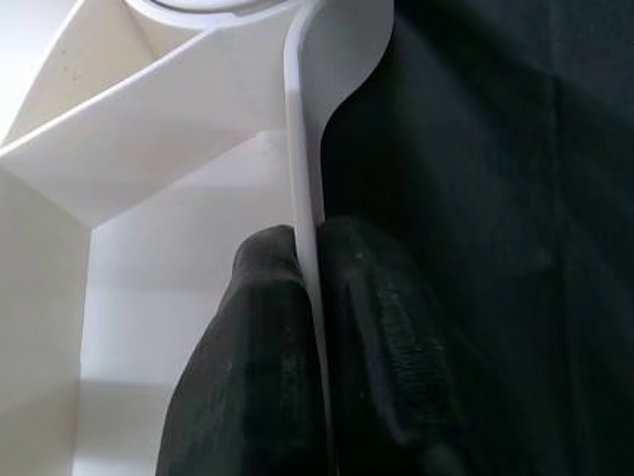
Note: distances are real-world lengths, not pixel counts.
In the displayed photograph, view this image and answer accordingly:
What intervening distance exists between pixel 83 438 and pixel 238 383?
0.289 feet

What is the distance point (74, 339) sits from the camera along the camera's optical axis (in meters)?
0.139

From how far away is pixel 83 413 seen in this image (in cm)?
13.4

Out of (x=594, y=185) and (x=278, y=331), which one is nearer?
(x=278, y=331)

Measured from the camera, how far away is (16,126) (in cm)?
13.0

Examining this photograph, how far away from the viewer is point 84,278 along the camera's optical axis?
14.9cm

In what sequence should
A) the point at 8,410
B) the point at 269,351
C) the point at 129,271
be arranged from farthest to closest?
the point at 129,271 → the point at 8,410 → the point at 269,351

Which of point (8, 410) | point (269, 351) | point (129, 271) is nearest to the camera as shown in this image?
point (269, 351)

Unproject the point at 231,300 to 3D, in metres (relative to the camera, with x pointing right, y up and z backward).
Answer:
(-0.010, -0.008, -0.073)

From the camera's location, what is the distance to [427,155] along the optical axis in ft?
0.453

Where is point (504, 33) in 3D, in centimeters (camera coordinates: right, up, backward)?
(4.4, 4.8, -14.3)

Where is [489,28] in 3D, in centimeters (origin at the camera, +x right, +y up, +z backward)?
(4.1, 5.0, -14.5)

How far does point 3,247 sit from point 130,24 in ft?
0.199

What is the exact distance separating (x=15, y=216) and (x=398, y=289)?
0.098 meters

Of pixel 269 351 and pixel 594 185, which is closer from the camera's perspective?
pixel 269 351

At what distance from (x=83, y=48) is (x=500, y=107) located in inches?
3.85

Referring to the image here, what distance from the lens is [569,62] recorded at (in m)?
0.137

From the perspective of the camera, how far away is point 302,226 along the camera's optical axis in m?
0.085

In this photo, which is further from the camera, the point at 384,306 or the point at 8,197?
the point at 8,197

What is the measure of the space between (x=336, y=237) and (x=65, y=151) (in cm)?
7.9

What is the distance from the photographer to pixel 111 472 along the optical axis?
12.7 centimetres

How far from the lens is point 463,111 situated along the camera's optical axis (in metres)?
0.140

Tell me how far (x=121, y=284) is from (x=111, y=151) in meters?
0.033
